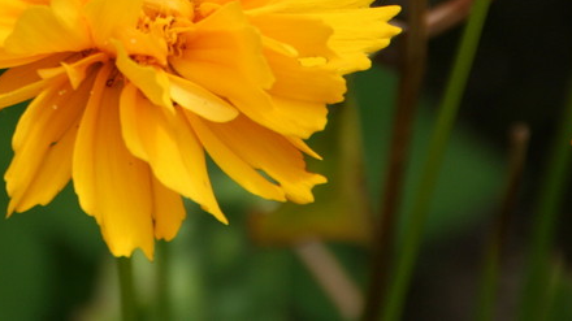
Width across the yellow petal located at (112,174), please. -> 0.7 cm
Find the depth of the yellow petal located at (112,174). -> 20.1 cm
